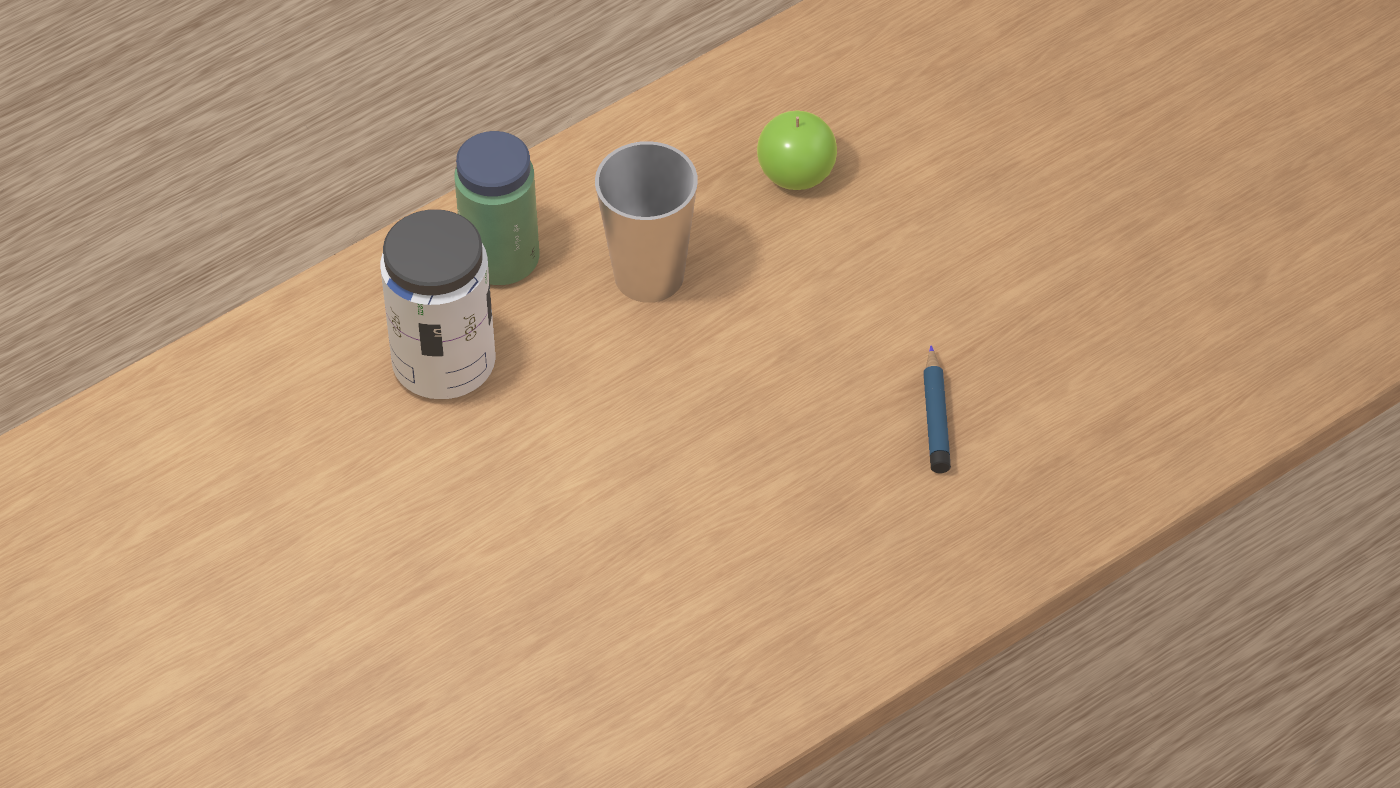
1. Compared with the jar at (x=438, y=304), is point (x=394, y=211) farther from the camera? Format: JSON
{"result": true}
2. What's the z-distance of the cup at (x=647, y=217) from the camera? Give it in meters. Format: JSON
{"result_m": 2.98}
3. What's the depth to the marker at (x=936, y=415)? Give it in meters. Format: JSON
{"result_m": 2.99}
4. Estimate how far from the lens point (x=1029, y=384) is. Give it in meters. Format: JSON
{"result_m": 3.03}
5. What's the depth to point (x=1039, y=679)? Give it in meters. Format: JSON
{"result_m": 3.67}
